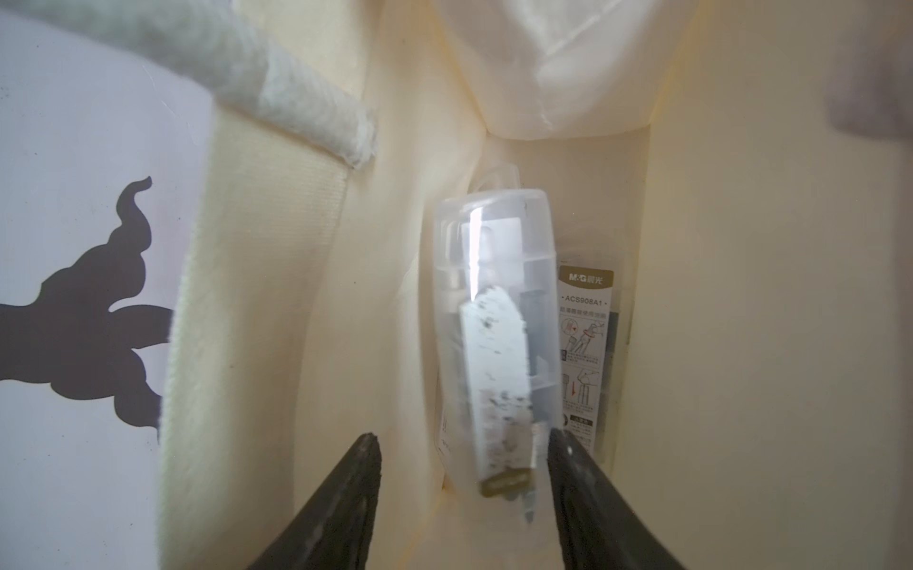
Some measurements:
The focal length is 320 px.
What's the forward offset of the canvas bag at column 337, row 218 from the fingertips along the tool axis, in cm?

Around 2.1 cm to go.

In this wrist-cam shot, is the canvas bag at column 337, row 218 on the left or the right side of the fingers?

Left for the canvas bag at column 337, row 218.

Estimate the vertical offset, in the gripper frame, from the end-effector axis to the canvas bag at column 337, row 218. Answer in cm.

Move the gripper 6.2 cm up.

